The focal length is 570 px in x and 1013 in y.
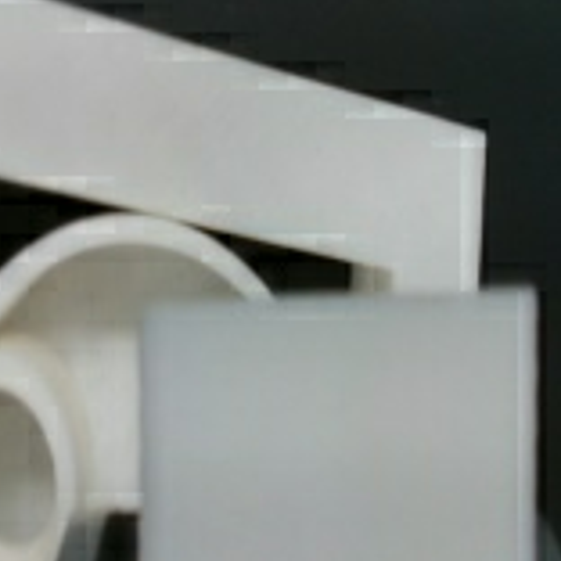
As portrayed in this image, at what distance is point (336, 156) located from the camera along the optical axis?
121 millimetres

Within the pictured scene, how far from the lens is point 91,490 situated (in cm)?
13.3

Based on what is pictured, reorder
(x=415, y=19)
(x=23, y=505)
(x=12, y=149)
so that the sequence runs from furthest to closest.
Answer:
(x=415, y=19) > (x=23, y=505) > (x=12, y=149)

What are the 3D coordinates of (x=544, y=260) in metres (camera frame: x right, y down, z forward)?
(0.075, -0.003, 0.164)

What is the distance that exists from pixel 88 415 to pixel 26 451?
0.015 meters

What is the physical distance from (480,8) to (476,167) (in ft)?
0.139

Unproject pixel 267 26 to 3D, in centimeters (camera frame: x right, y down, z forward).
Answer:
(-0.3, -3.7, 14.7)

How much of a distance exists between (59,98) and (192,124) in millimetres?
26

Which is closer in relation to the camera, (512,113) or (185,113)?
(185,113)

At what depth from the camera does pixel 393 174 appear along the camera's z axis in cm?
12.4

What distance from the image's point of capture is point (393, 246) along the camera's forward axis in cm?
12.4

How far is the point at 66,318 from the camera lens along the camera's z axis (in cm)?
13.0

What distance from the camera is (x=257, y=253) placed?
0.146 meters

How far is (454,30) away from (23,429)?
0.411ft

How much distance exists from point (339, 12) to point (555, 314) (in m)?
0.079

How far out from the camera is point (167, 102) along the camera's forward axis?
0.114 m

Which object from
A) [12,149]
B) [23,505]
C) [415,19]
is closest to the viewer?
[12,149]

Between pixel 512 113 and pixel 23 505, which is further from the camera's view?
pixel 512 113

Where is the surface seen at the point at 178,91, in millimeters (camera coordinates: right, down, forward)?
(-21, -22, 114)

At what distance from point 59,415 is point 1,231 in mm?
32

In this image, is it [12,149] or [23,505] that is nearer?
[12,149]

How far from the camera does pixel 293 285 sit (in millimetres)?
148

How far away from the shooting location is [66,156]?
111 mm
